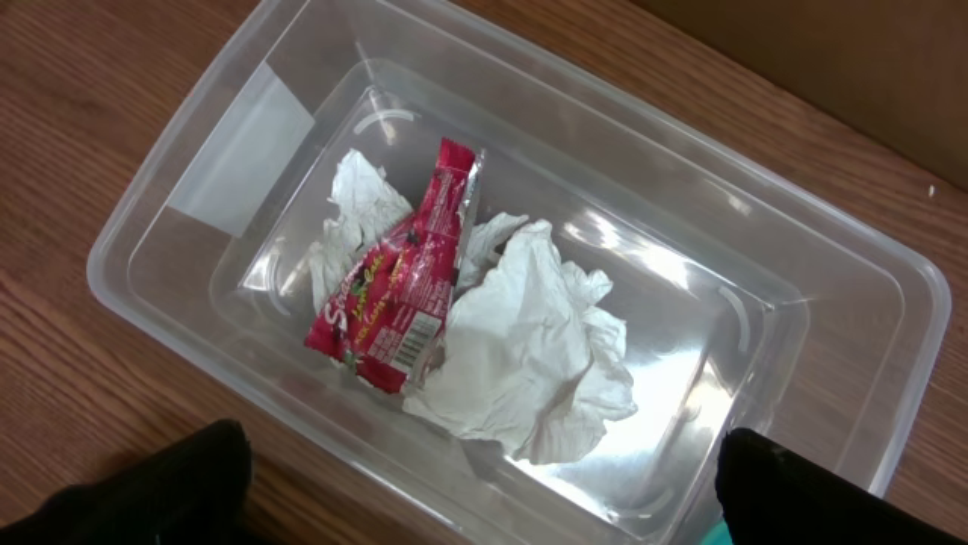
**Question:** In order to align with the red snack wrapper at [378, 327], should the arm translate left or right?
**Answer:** left

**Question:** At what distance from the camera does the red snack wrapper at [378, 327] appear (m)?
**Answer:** 0.264 m

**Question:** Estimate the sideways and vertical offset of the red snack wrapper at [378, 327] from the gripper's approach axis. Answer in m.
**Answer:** left by 0.057 m and down by 0.070 m

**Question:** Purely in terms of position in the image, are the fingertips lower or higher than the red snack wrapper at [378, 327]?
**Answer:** lower

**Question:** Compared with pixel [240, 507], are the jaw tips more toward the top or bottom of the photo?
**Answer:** top

